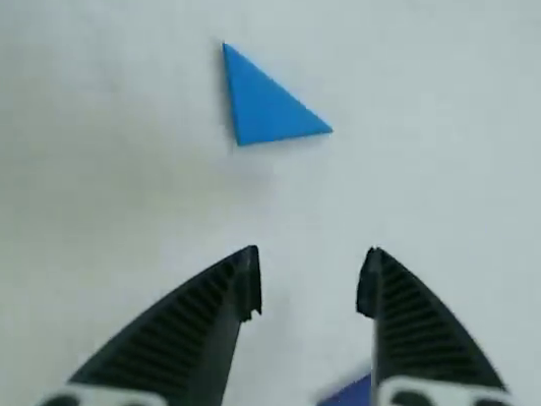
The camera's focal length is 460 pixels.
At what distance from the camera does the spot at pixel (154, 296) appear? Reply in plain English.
The z-distance from the camera to the spot at pixel (154, 296) is 18.2 cm.
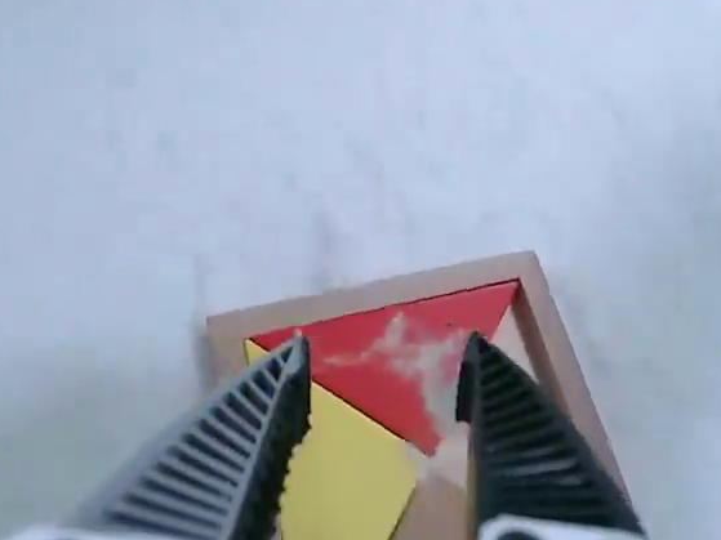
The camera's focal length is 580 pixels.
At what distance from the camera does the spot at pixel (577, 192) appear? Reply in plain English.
The z-distance from the camera to the spot at pixel (577, 192) is 22.8 cm.
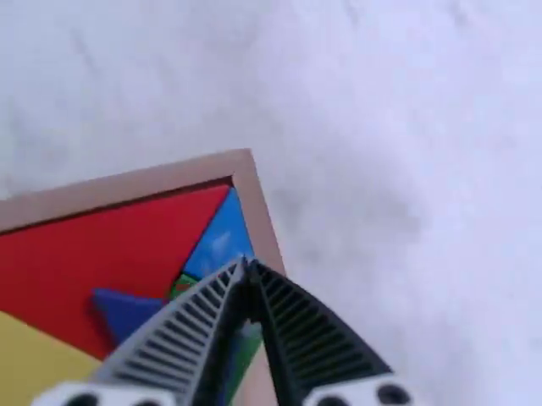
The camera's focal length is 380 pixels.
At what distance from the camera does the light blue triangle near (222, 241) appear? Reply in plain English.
The z-distance from the camera to the light blue triangle near (222, 241) is 12.7 cm.
